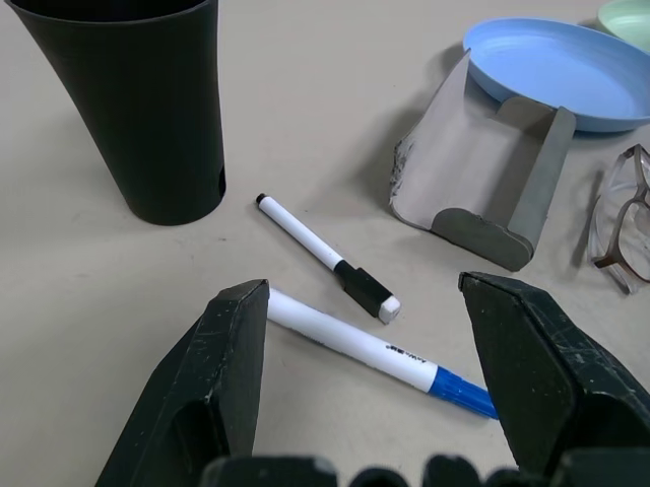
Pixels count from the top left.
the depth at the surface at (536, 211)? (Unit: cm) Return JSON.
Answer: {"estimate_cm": 20.3}
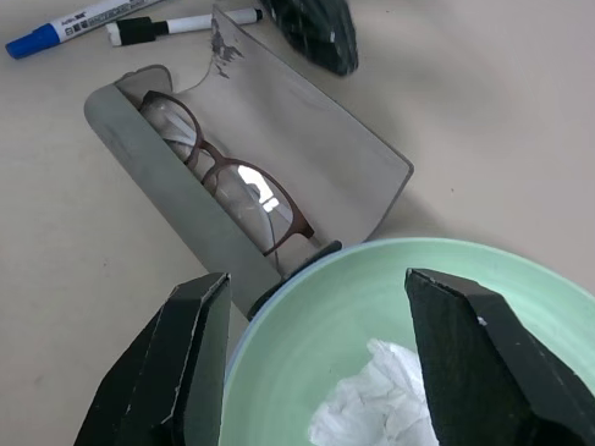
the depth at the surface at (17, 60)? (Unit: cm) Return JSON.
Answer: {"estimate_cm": 23.9}
